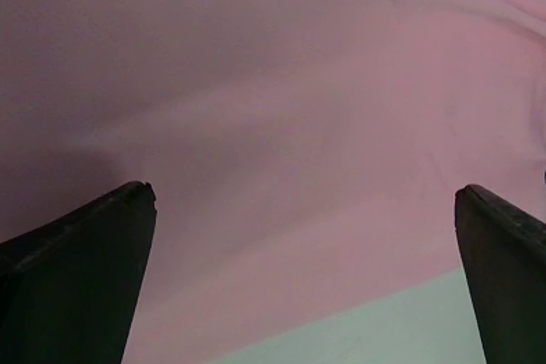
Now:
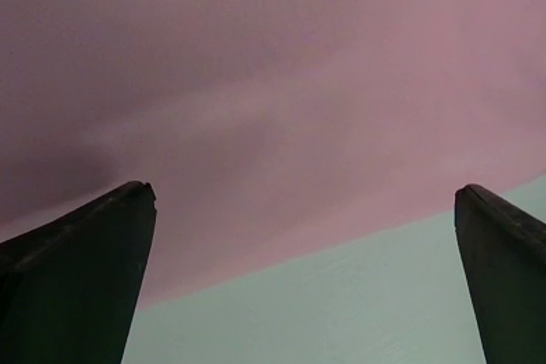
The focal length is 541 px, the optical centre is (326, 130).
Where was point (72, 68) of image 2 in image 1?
[52, 144]
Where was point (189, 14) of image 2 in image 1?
[172, 85]
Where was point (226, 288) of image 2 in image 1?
[204, 345]
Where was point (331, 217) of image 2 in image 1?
[310, 269]
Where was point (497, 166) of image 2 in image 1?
hidden
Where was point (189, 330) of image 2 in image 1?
out of view
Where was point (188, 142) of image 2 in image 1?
[168, 208]
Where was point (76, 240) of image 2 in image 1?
on the gripper
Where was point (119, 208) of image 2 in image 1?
on the gripper
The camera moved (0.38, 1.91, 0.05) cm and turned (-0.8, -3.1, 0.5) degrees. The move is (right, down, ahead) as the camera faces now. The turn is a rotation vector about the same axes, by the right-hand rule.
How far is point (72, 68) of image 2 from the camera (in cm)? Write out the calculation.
In image 1: (52, 144)
Lens distortion: small
With the camera's turn undone = (52, 144) rotated by (0.8, 3.1, -0.5) degrees = (88, 138)
Parallax in y = 138 - 68 = 70 px
Pixels from centre = 138 - 130 = 8 px
Depth = (focal length * move down - pixels from centre * move ahead) / parallax = (541 * 1.91 - 8 * 0.05) / 70 = (1033.31 - 0.4) / 70 = 1032.91 / 70 = 14.8 cm
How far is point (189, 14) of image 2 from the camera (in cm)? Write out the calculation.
In image 1: (172, 85)
Lens distortion: small
With the camera's turn undone = (172, 85) rotated by (0.8, 3.1, -0.5) degrees = (203, 79)
Parallax in y = 79 - 14 = 65 px
Pixels from centre = 79 - 130 = -51 px
Depth = (focal length * move down - pixels from centre * move ahead) / parallax = (541 * 1.91 - (-51) * 0.05) / 65 = (1033.31 - (-2.55)) / 65 = 1035.86 / 65 = 15.9 cm
